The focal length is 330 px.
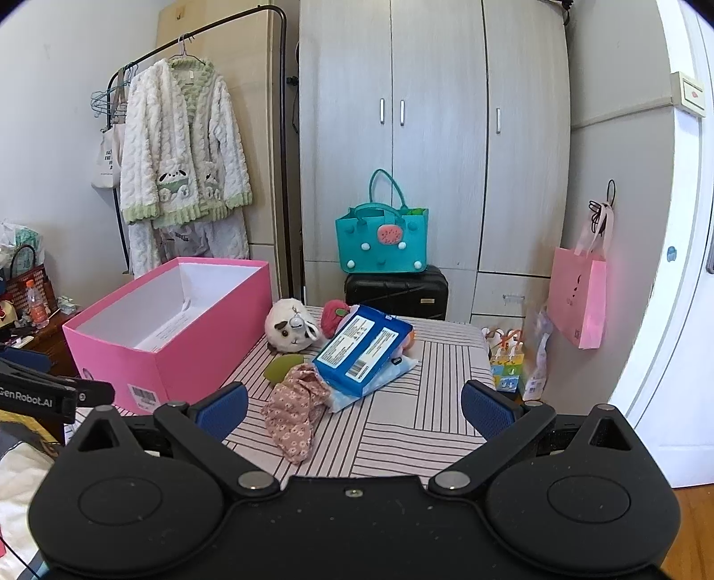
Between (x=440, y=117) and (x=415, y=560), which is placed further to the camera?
(x=440, y=117)

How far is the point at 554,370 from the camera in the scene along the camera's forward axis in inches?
41.92

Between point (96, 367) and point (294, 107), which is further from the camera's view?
point (294, 107)

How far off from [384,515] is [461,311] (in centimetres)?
130.3

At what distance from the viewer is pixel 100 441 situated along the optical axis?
6.8 cm

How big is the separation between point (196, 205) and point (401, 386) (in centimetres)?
96.9

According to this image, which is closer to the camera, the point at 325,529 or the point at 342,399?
the point at 325,529

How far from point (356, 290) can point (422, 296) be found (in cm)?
21.3

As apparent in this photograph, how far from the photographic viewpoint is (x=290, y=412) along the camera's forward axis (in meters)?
0.30

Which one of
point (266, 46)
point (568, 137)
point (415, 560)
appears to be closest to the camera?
point (415, 560)

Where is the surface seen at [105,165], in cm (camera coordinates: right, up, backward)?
(-108.0, 62.8, -105.4)

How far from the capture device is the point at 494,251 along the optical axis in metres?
1.16

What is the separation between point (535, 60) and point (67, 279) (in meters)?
2.08

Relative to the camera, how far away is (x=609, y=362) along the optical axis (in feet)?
2.24

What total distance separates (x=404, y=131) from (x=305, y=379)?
3.296 feet

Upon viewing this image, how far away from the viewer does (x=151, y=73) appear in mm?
721

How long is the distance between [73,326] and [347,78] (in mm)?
1110

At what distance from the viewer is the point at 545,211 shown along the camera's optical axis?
1048 mm

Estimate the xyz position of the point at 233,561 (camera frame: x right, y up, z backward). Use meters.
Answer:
(-0.018, -0.038, -0.037)

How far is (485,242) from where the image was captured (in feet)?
3.76

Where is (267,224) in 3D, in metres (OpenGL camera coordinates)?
(-0.364, 0.362, -1.361)

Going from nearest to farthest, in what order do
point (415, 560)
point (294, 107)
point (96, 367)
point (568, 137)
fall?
point (415, 560) < point (96, 367) < point (568, 137) < point (294, 107)

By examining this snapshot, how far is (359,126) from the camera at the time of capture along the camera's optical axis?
3.416 feet
